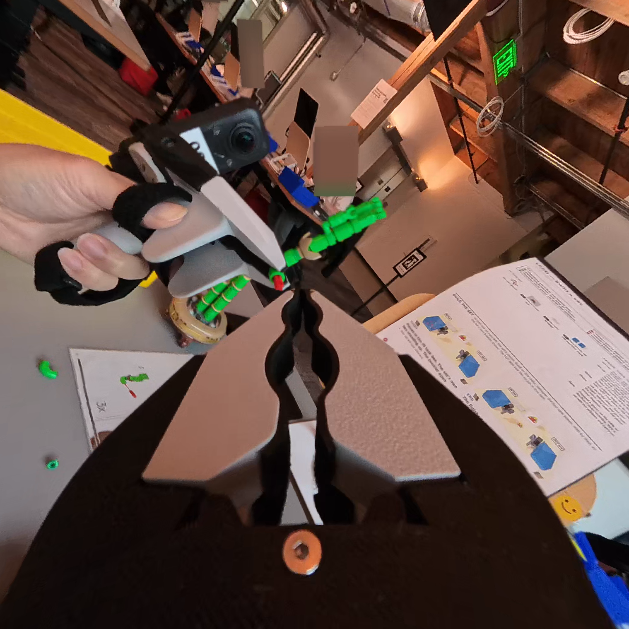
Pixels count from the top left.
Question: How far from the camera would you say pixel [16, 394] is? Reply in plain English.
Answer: Somewhere near 0.31 metres.

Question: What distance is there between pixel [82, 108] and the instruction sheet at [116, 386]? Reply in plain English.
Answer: Just about 2.98 metres.

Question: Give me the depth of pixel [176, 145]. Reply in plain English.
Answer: It's roughly 0.19 metres from the lens.

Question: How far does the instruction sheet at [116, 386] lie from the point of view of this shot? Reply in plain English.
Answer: Looks like 0.40 metres.

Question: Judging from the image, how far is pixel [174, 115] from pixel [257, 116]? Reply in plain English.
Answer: It comes to 4.40 metres.

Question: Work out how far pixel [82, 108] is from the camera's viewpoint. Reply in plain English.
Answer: 2.44 metres.

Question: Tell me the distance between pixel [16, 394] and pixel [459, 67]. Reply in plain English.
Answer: ~6.47 metres

